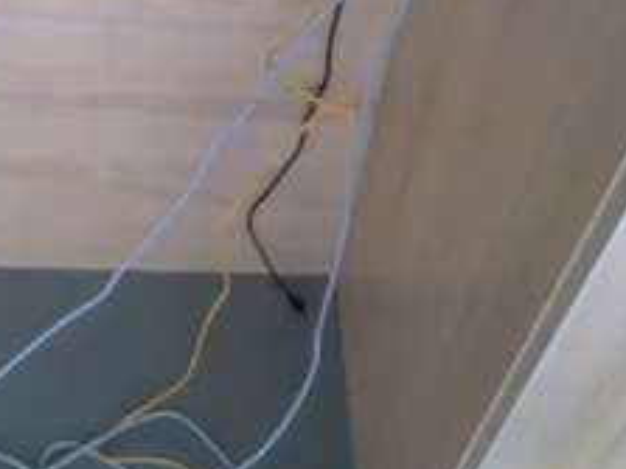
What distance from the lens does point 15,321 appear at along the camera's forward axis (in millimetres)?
1166

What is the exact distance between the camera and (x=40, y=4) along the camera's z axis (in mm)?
917

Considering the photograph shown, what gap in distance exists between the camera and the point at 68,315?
3.862 feet

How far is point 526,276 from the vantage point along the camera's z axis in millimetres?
607

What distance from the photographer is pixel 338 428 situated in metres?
1.135

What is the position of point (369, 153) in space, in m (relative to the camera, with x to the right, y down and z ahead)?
(0.063, -0.091, 1.060)

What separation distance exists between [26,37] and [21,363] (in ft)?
1.349

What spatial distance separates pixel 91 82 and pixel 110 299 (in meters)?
0.319

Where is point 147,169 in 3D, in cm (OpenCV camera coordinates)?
(-19.5, -7.5, 110.0)

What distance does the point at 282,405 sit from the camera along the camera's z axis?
1.142 meters

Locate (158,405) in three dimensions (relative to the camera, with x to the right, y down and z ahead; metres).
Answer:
(-0.184, 0.204, 1.122)

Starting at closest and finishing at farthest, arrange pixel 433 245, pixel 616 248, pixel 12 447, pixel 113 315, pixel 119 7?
pixel 616 248
pixel 433 245
pixel 119 7
pixel 12 447
pixel 113 315

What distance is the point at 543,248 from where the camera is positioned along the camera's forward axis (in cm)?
58.2

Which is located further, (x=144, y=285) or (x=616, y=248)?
(x=144, y=285)

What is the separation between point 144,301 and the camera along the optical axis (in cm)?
120.0

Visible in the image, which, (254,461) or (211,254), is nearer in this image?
(254,461)

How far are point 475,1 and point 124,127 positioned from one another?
48.1 centimetres

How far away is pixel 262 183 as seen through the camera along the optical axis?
3.692ft

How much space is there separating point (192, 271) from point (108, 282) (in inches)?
4.37

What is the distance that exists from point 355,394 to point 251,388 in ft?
0.422

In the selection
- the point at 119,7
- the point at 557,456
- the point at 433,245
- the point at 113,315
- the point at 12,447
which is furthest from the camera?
the point at 113,315

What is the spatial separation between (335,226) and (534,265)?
606 mm
